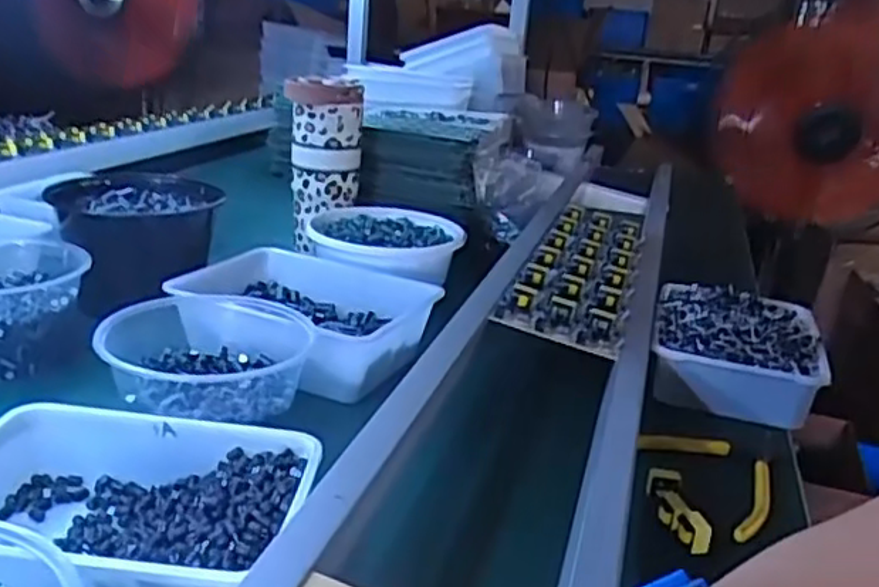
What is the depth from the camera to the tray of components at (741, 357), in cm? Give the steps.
Edge pixels: (653, 338), (830, 379)
Actual size across the line of sight ~ 16.7 cm
Size in pixels = sqrt((830 - 653)**2 + (379 - 338)**2) = 182 px
Focal length ~ 820 px
Depth = focal length * actual size / size in pixels = 820 * 16.7 / 182 = 75.2 cm
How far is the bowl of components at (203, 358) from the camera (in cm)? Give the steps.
Edge pixels: (91, 341), (306, 359)
Actual size across the line of sight ~ 16.1 cm
Size in pixels = sqrt((306 - 91)**2 + (359 - 341)**2) = 216 px
Depth = focal length * actual size / size in pixels = 820 * 16.1 / 216 = 61.1 cm
